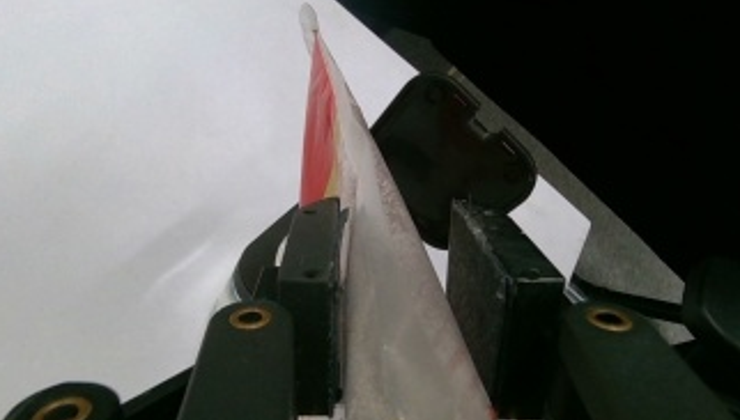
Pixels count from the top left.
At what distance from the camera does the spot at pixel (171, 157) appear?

approximately 0.316 m

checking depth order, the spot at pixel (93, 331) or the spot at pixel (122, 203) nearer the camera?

the spot at pixel (93, 331)

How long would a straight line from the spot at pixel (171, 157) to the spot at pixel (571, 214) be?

approximately 0.345 m

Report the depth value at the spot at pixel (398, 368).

approximately 0.080 m

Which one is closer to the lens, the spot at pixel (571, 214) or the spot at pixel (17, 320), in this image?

the spot at pixel (17, 320)

